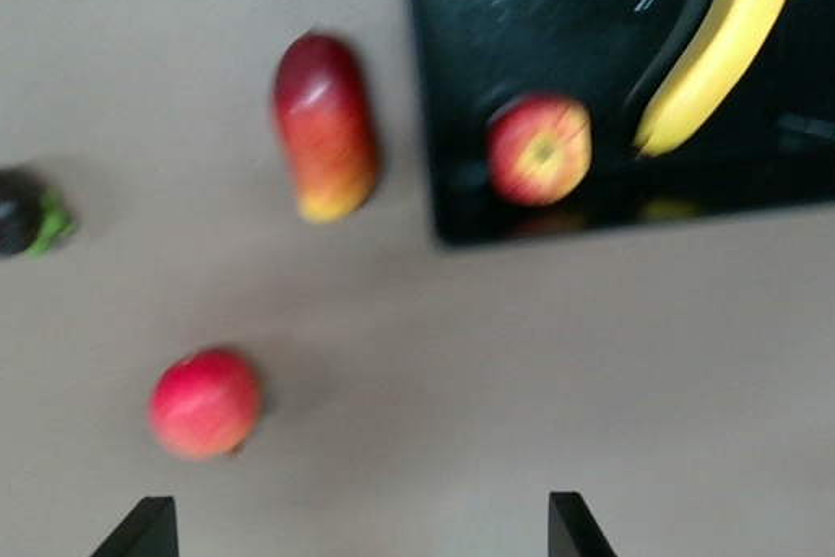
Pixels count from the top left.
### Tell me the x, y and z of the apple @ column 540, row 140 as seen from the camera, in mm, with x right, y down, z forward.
(83, -80, 389)

